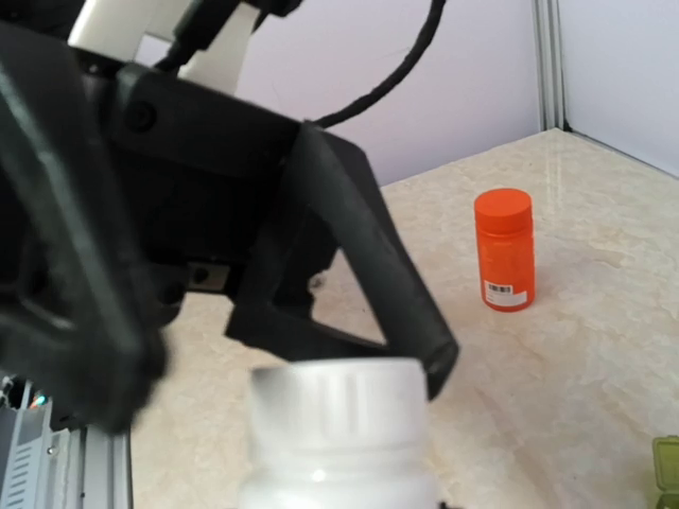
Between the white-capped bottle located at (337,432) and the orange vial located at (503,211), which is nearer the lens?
white-capped bottle

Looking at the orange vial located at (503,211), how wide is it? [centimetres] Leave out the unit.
4.9

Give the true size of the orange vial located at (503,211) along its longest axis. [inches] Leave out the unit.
4.5

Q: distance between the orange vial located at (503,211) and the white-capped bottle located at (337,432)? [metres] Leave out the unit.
0.409

